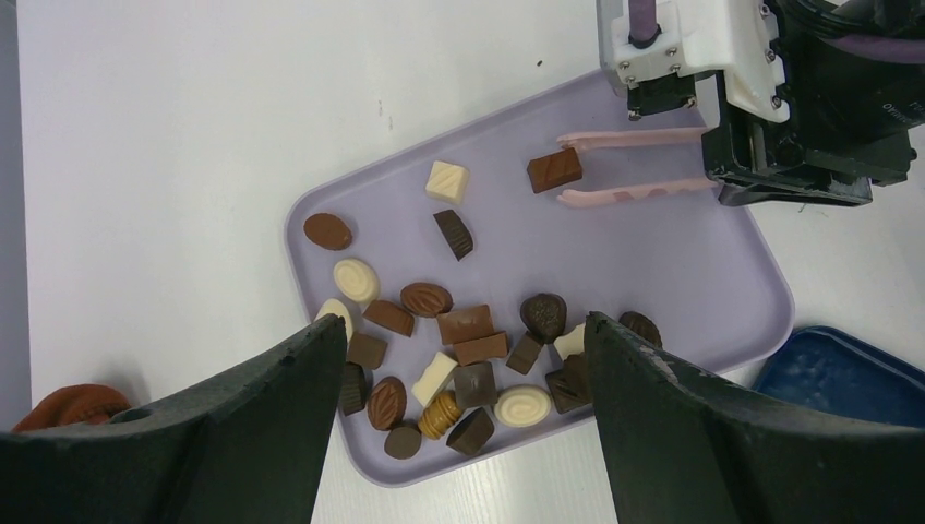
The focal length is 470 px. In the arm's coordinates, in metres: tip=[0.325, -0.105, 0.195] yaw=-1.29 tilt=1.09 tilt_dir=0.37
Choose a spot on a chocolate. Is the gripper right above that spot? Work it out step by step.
Chocolate: at (454, 229)
Spot straight below the gripper: (510, 340)
Error right in the image ≈ -0.037 m
Error up in the image ≈ 0.077 m
Image right, in the arm's axes = (cos(yaw), sin(yaw)) = (cos(-1.29), sin(-1.29)) = (0.277, -0.961)
Image up, in the arm's axes = (-sin(yaw), cos(yaw)) = (0.961, 0.277)
Move = error right × image right + error up × image up = -0.037 × (0.277, -0.961) + 0.077 × (0.961, 0.277) = (0.064, 0.057) m
Target = tip + move = (0.325, -0.105) + (0.064, 0.057) = (0.389, -0.048) m
Length of the move = √(0.064² + 0.057²) = 0.086 m
Lined up (within 0.02 m)? 0.086 ≥ 0.02, so no
